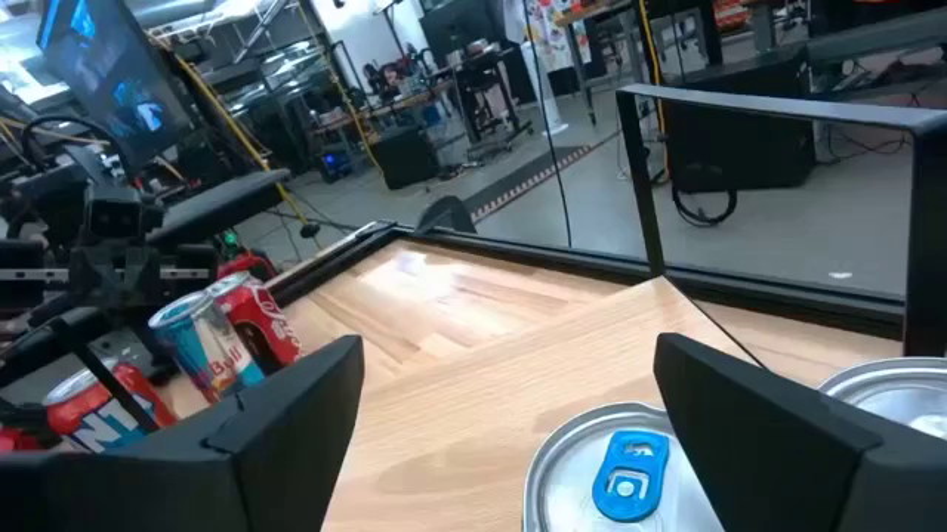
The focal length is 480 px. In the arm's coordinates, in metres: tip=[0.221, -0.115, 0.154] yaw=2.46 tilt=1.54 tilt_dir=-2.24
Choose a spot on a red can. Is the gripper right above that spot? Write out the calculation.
Red can: pixel (241, 294)
Going straight down, the gripper lands: below the picture
Offset right in the picture ≈ -0.261 m
Offset up in the picture ≈ 0.317 m
Picture right, in the arm's axes = (cos(yaw), sin(yaw)) = (cos(2.46), sin(2.46)) = (-0.777, 0.630)
Picture up, in the arm's axes = (-sin(yaw), cos(yaw)) = (-0.630, -0.777)
Move = offset right × picture right + offset up × picture up = -0.261 × (-0.777, 0.630) + 0.317 × (-0.630, -0.777) = (0.003, -0.411) m
Target = tip + move = (0.221, -0.115) + (0.003, -0.411) = (0.224, -0.526) m
Length of the move = √(0.003² + (-0.411)²) = 0.411 m
Lined up (within 0.02 m)? 0.411 ≥ 0.02, so no
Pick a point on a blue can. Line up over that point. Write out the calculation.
Blue can: pixel (193, 327)
Going straight down, the gripper lands: below the picture
Offset right in the picture ≈ -0.272 m
Offset up in the picture ≈ 0.252 m
Picture right, in the arm's axes = (cos(yaw), sin(yaw)) = (cos(2.46), sin(2.46)) = (-0.777, 0.630)
Picture up, in the arm's axes = (-sin(yaw), cos(yaw)) = (-0.630, -0.777)
Move = offset right × picture right + offset up × picture up = -0.272 × (-0.777, 0.630) + 0.252 × (-0.630, -0.777) = (0.053, -0.367) m
Target = tip + move = (0.221, -0.115) + (0.053, -0.367) = (0.274, -0.482) m
Length of the move = √(0.053² + (-0.367)²) = 0.371 m
Already lined up (within 0.02 m)? 0.371 ≥ 0.02, so no
